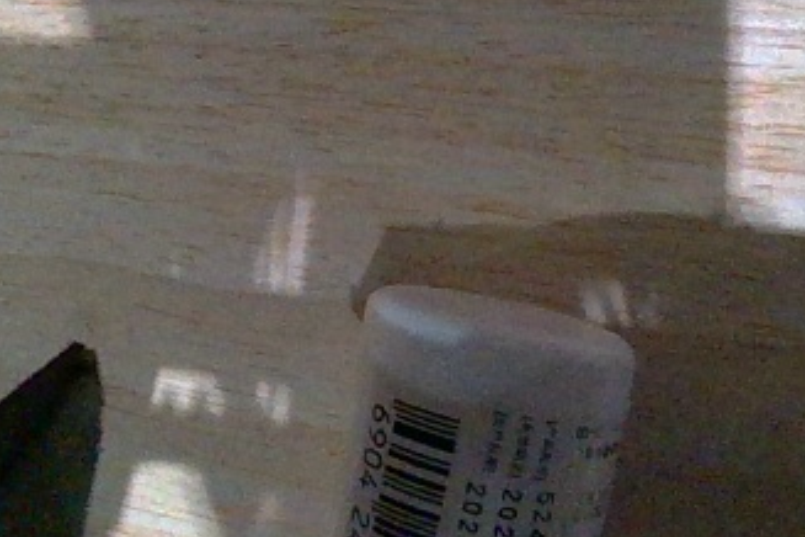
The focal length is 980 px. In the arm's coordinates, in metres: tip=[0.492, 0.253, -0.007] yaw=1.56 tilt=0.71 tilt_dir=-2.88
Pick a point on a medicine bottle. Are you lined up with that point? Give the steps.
Medicine bottle: at (471, 525)
Where the gripper would land if lowered vertically: (461, 384)
Offset right in the picture: about 0.002 m
Offset up in the picture: about -0.013 m
Picture right, in the arm's axes = (cos(yaw), sin(yaw)) = (cos(1.56), sin(1.56)) = (0.011, 1.000)
Picture up, in the arm's axes = (-sin(yaw), cos(yaw)) = (-1.000, 0.011)
Move = offset right * picture right + offset up * picture up = 0.002 * (0.011, 1.000) + (-0.013) * (-1.000, 0.011) = (0.013, 0.002) m
New position = tip + move = (0.492, 0.253) + (0.013, 0.002) = (0.505, 0.255) m
Length of the move = sqrt(0.013^2 + 0.002^2) = 0.013 m
Lined up (within 0.02 m)? 0.013 < 0.02, so yes
